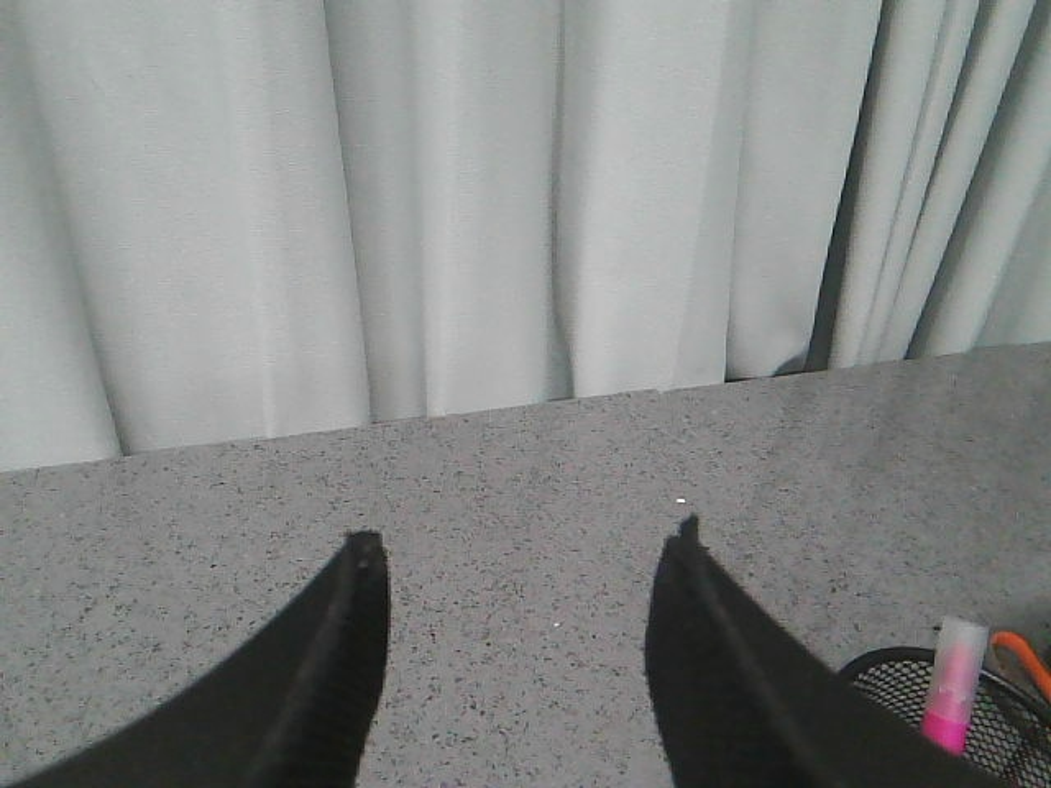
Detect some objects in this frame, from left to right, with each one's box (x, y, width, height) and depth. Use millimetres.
1. white curtain: [0, 0, 1051, 468], 484 mm
2. black mesh cup: [841, 647, 210, 141], 293 mm
3. pink marker: [921, 617, 68, 138], 285 mm

